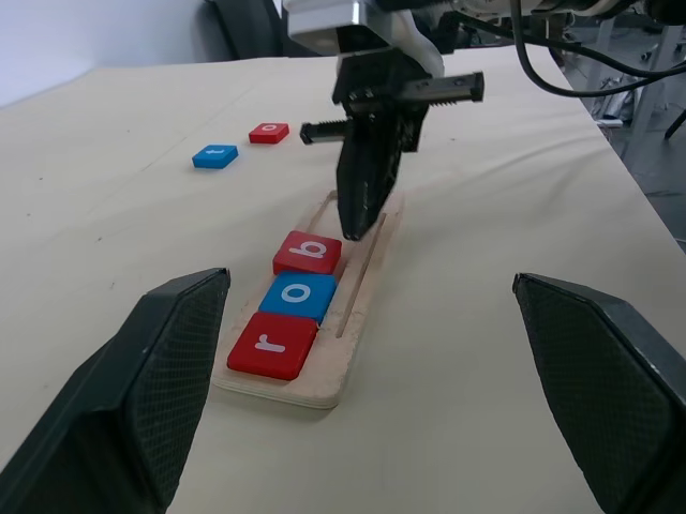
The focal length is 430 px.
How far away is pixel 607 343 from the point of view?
0.07 metres

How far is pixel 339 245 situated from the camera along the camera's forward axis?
22.0cm

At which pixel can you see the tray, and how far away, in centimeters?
[359, 311], 19.6 centimeters

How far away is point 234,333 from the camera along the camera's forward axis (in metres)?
0.19

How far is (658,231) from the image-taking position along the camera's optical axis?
0.802 ft

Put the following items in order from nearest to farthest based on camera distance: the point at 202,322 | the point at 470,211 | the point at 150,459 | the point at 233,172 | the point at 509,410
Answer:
the point at 150,459, the point at 202,322, the point at 509,410, the point at 470,211, the point at 233,172

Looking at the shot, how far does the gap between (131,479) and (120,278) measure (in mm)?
214

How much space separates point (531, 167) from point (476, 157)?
0.04 m

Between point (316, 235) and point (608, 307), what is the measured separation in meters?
0.19

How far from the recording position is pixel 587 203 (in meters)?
0.28

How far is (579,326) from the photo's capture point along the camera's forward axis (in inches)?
3.02

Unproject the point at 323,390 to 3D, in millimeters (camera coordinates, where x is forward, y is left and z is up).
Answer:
(163, 8, -51)

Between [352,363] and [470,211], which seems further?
[470,211]

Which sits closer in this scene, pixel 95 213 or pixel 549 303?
pixel 549 303

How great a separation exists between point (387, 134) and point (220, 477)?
0.17 metres

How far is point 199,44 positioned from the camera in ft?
3.51

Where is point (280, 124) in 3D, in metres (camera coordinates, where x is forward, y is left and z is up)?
(0.427, 0.063, 0.136)

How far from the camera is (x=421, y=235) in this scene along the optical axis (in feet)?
0.82
